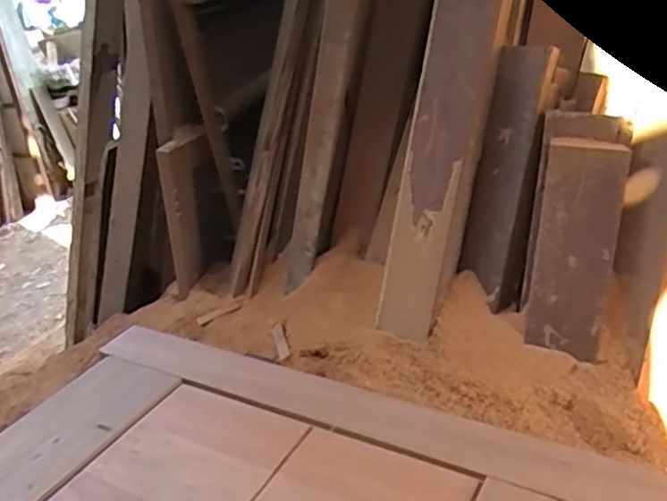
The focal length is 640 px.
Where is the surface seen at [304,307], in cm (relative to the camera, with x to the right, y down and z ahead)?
(-6.7, 13.1, 147.5)

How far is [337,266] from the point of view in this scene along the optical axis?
1.466 metres

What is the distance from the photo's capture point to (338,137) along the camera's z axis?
1.340 m

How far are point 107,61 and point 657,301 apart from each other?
174.2 centimetres

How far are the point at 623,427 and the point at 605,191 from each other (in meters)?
0.392

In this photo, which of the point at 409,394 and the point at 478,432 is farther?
the point at 409,394

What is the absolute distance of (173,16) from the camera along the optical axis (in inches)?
57.88

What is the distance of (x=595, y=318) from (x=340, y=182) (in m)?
0.637

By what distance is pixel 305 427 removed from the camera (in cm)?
106.8

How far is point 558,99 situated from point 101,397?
38.69 inches

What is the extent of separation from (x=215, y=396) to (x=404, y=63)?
0.768 meters

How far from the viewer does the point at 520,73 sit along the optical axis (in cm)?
110.4

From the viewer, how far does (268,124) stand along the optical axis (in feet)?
4.871

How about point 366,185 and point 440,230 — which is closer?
point 440,230

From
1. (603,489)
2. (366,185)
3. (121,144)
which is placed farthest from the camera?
(121,144)

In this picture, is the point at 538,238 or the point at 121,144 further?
the point at 121,144

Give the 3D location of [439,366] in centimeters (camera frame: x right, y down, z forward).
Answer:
(19.7, 21.5, 118.6)

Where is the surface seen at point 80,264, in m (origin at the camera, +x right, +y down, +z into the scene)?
(-0.895, 0.049, 2.261)

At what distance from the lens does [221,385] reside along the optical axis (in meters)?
1.201

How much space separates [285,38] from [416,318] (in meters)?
0.678

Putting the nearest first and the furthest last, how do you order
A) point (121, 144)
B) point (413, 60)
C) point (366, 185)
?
point (413, 60) < point (366, 185) < point (121, 144)

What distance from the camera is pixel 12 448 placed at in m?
1.074

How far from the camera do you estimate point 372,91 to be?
1.394 meters
